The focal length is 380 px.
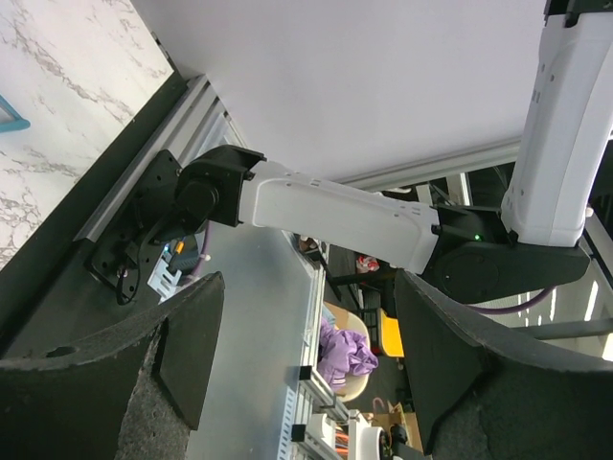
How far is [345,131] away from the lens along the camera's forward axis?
693mm

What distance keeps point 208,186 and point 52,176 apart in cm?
14.2

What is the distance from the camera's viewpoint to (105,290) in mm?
374

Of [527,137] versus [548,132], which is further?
[527,137]

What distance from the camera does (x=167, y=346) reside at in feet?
0.300

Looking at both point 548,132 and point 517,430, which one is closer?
point 517,430

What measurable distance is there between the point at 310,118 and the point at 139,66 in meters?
0.295

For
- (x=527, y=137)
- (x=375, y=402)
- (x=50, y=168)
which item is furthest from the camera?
(x=375, y=402)

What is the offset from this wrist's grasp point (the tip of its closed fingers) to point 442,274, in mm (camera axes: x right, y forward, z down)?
(122, 197, 21)

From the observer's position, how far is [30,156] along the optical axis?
0.329 meters

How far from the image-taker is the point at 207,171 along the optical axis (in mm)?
371

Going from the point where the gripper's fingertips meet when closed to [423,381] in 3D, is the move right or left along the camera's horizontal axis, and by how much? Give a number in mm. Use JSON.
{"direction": "right", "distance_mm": 35}

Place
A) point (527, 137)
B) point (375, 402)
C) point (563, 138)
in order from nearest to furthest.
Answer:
point (563, 138)
point (527, 137)
point (375, 402)

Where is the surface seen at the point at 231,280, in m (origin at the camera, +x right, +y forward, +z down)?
(-0.127, 0.591, 0.077)

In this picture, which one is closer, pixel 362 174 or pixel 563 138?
pixel 563 138

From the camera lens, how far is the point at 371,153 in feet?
2.375

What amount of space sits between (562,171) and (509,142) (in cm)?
41.9

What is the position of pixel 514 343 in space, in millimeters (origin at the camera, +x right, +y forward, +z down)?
(42, 76, 23)

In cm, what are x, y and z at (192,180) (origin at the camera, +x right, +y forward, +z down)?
(-11.9, 37.3, -5.0)

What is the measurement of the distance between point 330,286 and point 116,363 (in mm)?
3475

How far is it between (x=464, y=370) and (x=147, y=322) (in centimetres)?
7.5

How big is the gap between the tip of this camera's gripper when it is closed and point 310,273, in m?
0.780

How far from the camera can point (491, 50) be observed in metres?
0.563

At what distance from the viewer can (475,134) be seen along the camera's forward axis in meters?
0.672

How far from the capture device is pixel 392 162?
0.733 meters

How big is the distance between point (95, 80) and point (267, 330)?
458 millimetres

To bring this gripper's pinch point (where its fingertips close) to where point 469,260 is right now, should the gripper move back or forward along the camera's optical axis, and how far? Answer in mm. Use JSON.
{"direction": "forward", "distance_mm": 184}
